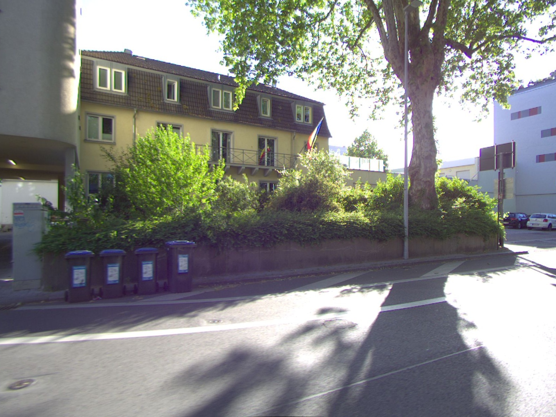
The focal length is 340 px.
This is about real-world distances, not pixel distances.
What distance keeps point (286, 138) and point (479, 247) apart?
15.9m

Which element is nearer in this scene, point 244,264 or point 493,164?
point 244,264

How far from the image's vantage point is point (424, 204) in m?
14.9

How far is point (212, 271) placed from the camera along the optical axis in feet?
29.3

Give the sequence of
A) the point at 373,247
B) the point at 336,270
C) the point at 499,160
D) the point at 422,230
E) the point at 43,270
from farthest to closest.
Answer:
1. the point at 499,160
2. the point at 422,230
3. the point at 373,247
4. the point at 336,270
5. the point at 43,270

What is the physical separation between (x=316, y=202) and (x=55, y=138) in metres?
8.73

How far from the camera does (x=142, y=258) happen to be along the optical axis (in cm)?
716

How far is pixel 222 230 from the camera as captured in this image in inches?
357

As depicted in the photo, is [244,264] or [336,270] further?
[336,270]

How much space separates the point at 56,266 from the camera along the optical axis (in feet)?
23.9

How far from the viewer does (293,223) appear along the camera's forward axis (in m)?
10.2

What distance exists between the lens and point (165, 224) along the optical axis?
8.92 m

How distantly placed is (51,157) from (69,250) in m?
8.90

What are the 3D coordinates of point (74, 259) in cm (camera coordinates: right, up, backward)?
(-386, -93, -658)

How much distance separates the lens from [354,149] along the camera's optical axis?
4528 cm

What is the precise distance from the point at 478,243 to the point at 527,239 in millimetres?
7616

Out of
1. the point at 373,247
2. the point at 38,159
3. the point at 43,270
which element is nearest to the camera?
the point at 43,270

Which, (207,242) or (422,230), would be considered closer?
(207,242)

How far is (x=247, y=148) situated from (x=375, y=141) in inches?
1062

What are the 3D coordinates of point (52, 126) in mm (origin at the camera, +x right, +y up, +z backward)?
(-6878, 2411, -10634)

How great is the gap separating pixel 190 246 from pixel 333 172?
33.0 feet

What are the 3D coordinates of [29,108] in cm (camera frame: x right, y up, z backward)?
(-731, 284, -1030)

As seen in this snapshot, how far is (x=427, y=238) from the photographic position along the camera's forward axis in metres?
12.9
